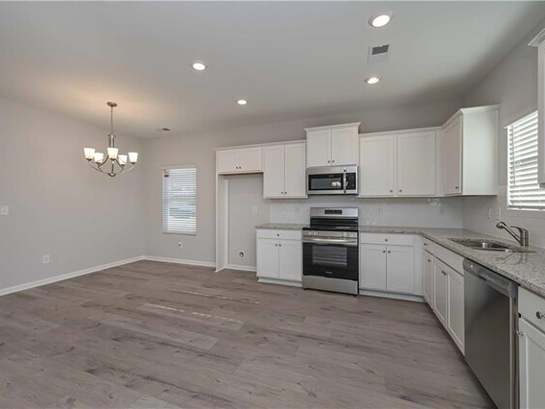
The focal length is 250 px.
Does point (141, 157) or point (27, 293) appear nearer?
point (27, 293)

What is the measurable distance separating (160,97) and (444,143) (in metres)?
3.93

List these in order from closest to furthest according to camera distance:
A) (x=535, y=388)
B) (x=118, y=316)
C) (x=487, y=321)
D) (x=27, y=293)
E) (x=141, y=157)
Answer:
(x=535, y=388) → (x=487, y=321) → (x=118, y=316) → (x=27, y=293) → (x=141, y=157)

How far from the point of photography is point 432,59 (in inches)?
106

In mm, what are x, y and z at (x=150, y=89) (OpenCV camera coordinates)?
(-1617, -1510, 3238)

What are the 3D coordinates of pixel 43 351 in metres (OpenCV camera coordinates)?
(-2.09, 1.34, 2.20)

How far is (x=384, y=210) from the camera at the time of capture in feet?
13.5

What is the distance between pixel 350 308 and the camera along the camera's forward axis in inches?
127

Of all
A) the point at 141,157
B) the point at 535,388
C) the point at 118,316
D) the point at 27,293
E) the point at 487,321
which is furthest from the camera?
the point at 141,157

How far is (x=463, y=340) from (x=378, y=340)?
27.0 inches

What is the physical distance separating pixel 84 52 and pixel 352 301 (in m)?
4.19

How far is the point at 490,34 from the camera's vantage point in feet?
7.52

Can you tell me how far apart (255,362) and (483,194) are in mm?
2941

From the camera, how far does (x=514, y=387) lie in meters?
1.46

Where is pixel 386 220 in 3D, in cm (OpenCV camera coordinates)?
(181, 25, 409)

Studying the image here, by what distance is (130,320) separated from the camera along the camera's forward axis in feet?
9.27

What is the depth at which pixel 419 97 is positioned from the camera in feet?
12.1

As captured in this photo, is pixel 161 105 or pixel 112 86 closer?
pixel 112 86

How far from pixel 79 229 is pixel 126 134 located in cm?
219

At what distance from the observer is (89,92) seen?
329 cm

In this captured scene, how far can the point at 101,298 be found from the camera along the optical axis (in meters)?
3.44

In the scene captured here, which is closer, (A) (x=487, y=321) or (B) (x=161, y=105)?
(A) (x=487, y=321)

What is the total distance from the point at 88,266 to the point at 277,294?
12.1ft
